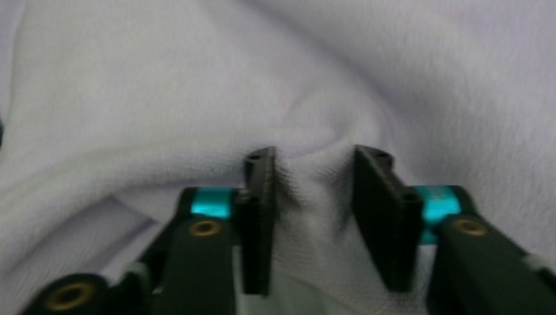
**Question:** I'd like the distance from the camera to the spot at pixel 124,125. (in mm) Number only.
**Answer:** 139

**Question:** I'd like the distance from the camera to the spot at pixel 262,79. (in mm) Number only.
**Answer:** 151

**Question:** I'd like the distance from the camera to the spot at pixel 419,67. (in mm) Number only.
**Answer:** 112

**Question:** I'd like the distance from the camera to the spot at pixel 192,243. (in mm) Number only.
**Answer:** 66

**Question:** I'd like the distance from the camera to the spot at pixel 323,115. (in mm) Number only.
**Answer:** 130

